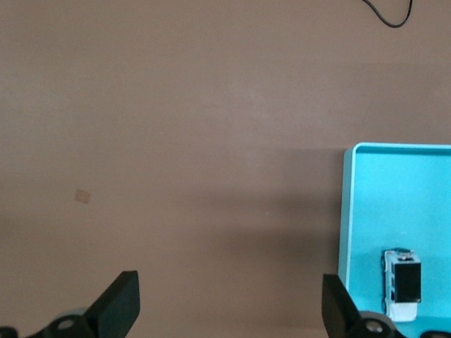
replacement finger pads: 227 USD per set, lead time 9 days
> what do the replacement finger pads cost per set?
227 USD
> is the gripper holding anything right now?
no, nothing
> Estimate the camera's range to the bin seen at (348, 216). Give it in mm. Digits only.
481
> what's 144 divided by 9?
16
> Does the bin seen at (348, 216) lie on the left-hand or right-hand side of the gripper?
right
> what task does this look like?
probably picking or placing a toy car
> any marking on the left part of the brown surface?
a small tan square patch
